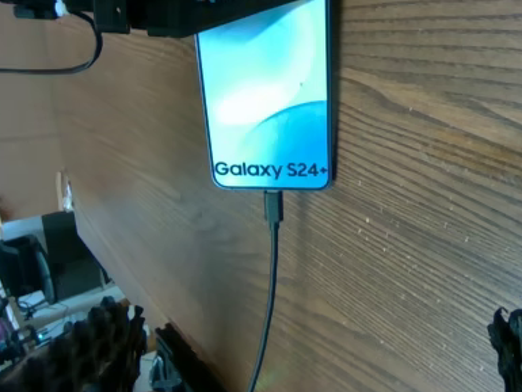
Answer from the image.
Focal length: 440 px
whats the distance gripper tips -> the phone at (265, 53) approx. 18.2 cm
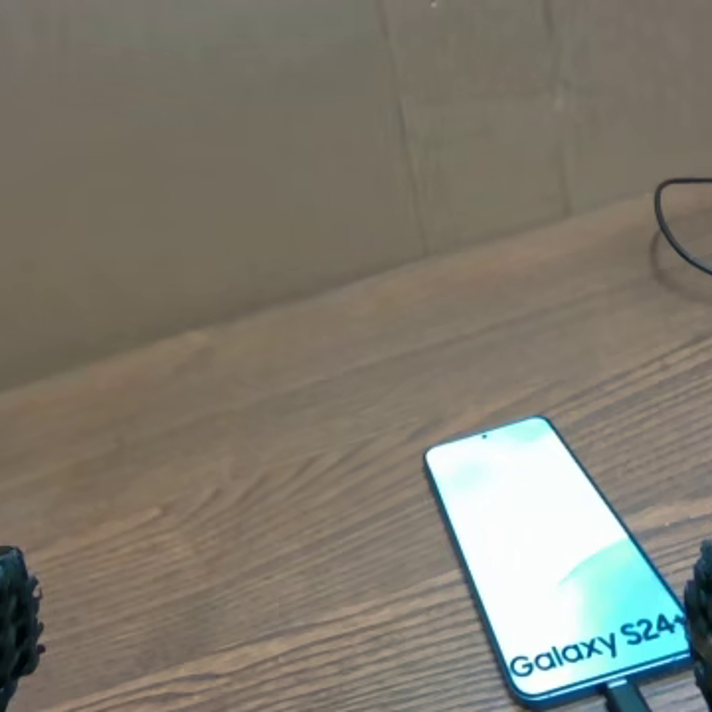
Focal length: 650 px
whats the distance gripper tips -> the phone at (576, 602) approx. 20.5 cm
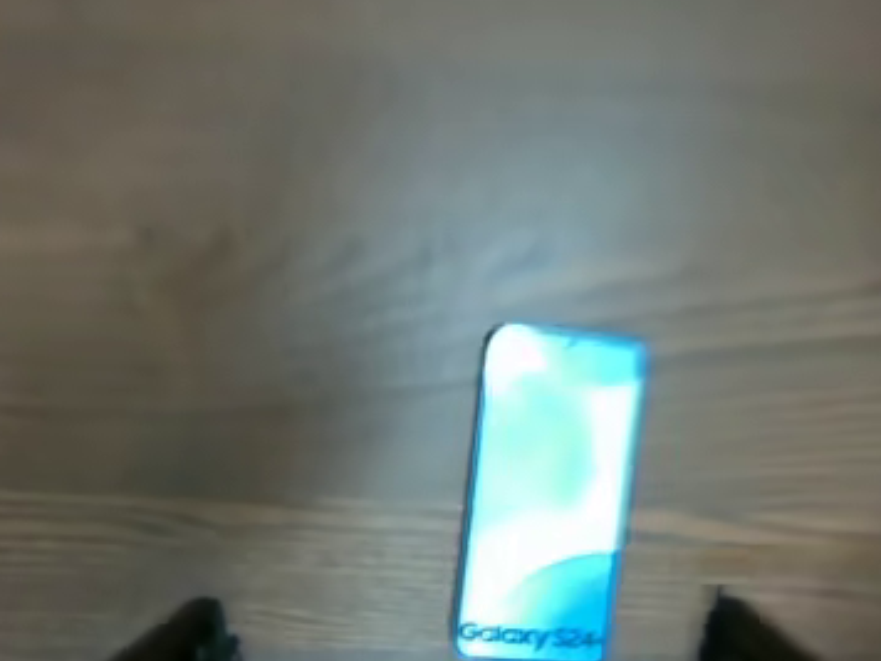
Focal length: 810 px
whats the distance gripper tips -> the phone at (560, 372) approx. 29.0 cm
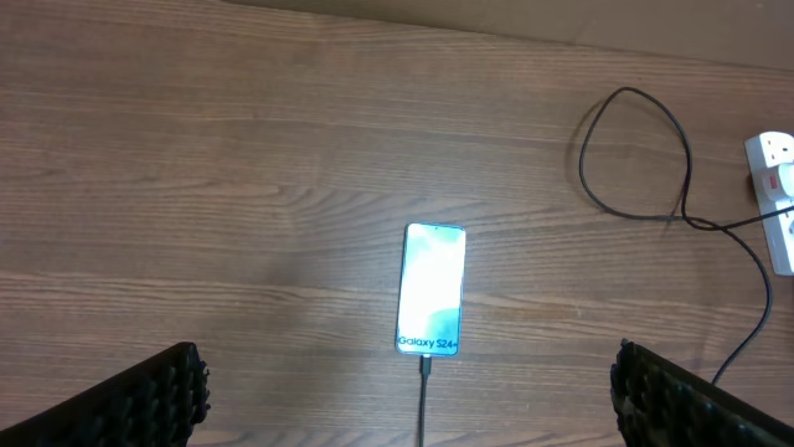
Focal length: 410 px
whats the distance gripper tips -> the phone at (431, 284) approx. 40.3 cm
